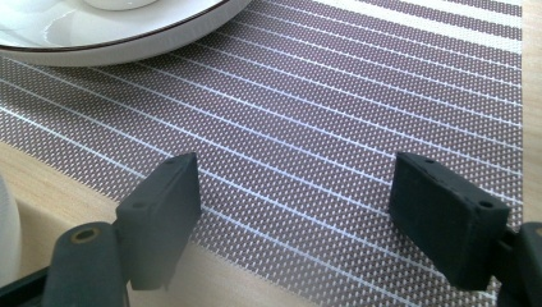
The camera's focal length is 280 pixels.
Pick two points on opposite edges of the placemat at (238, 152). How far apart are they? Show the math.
Physical span: about 20.9 cm
Endpoints: (28, 152), (520, 152)
Span in pixels = 520 - 28 = 492 px
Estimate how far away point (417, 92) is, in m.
0.133
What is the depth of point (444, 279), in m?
0.092
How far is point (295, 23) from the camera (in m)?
0.159
